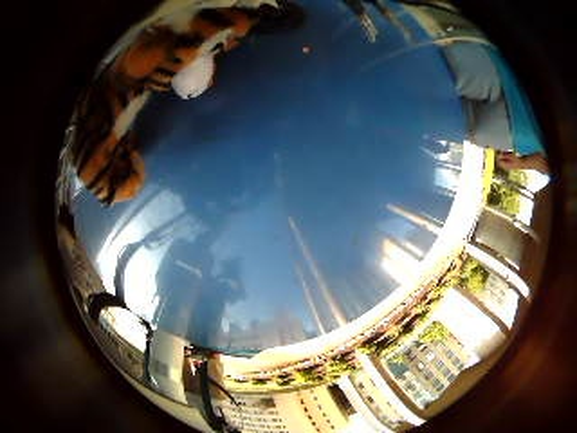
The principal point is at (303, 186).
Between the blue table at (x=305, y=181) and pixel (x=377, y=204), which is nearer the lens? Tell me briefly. Closer: the blue table at (x=305, y=181)
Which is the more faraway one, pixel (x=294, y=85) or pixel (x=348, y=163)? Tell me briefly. Pixel (x=348, y=163), I'd say.
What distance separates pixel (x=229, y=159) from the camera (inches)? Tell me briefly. Approximately 3.5 inches.
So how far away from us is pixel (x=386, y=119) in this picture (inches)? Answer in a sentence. It's roughly 4.4 inches from the lens.
